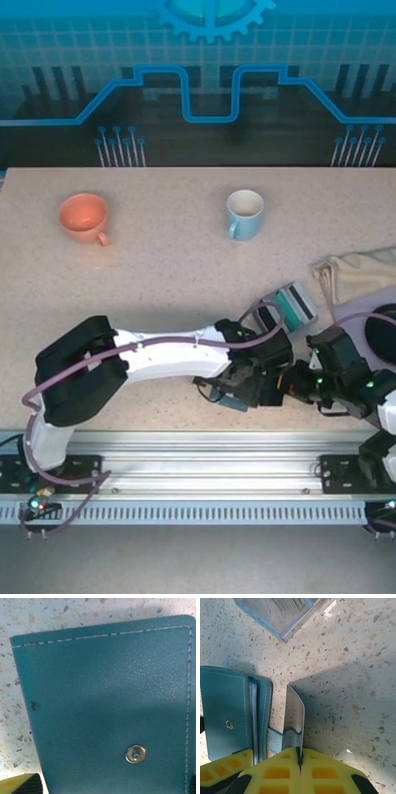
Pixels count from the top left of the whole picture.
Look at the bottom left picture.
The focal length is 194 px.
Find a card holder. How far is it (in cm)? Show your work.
Location: (103, 708)
Opposite edges: (30, 723), (194, 723)
Span in the image = 194 - 30 = 164 px
True span: about 6.6 cm
Distance = focal length * true span / span in the image = 194 * 6.6 / 164 = 7.8 cm
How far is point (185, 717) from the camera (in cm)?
7.8
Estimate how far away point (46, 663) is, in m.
0.068
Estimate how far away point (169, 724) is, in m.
0.079
